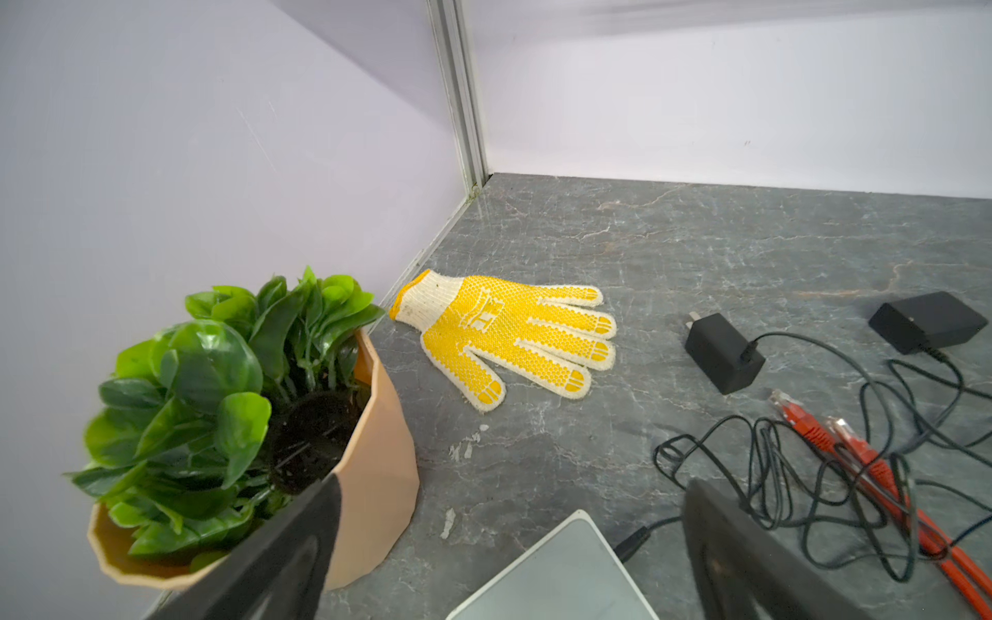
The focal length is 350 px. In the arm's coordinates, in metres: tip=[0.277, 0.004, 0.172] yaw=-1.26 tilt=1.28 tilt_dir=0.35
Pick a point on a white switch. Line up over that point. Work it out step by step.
White switch: pixel (558, 580)
Spot straight below the gripper: (531, 612)
Error right in the image: about 0.018 m
Error up in the image: about 0.013 m
Image right, in the arm's axes = (cos(yaw), sin(yaw)) = (cos(-1.26), sin(-1.26)) = (0.306, -0.952)
Image up, in the arm's axes = (-sin(yaw), cos(yaw)) = (0.952, 0.306)
Move = error right * image right + error up * image up = 0.018 * (0.306, -0.952) + 0.013 * (0.952, 0.306) = (0.018, -0.013) m
New position = tip + move = (0.277, 0.004) + (0.018, -0.013) = (0.295, -0.009) m
Length of the move = sqrt(0.018^2 + (-0.013)^2) = 0.022 m
Lined up before the move (within 0.02 m)? 0.022 >= 0.02, so no
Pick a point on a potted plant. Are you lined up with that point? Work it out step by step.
Potted plant: pixel (257, 419)
Spot straight below the gripper: (531, 612)
Error right in the image: about -0.100 m
Error up in the image: about 0.039 m
Image right, in the arm's axes = (cos(yaw), sin(yaw)) = (cos(-1.26), sin(-1.26)) = (0.306, -0.952)
Image up, in the arm's axes = (-sin(yaw), cos(yaw)) = (0.952, 0.306)
Move = error right * image right + error up * image up = -0.100 * (0.306, -0.952) + 0.039 * (0.952, 0.306) = (0.007, 0.107) m
New position = tip + move = (0.277, 0.004) + (0.007, 0.107) = (0.284, 0.111) m
Length of the move = sqrt(0.007^2 + 0.107^2) = 0.107 m
Lined up (within 0.02 m)? 0.107 >= 0.02, so no
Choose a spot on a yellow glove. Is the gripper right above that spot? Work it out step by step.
Yellow glove: pixel (510, 339)
Spot straight below the gripper: (531, 612)
Error right in the image: about -0.005 m
Error up in the image: about 0.193 m
Image right, in the arm's axes = (cos(yaw), sin(yaw)) = (cos(-1.26), sin(-1.26)) = (0.306, -0.952)
Image up, in the arm's axes = (-sin(yaw), cos(yaw)) = (0.952, 0.306)
Move = error right * image right + error up * image up = -0.005 * (0.306, -0.952) + 0.193 * (0.952, 0.306) = (0.182, 0.064) m
New position = tip + move = (0.277, 0.004) + (0.182, 0.064) = (0.459, 0.068) m
Length of the move = sqrt(0.182^2 + 0.064^2) = 0.193 m
Lined up (within 0.02 m)? 0.193 >= 0.02, so no
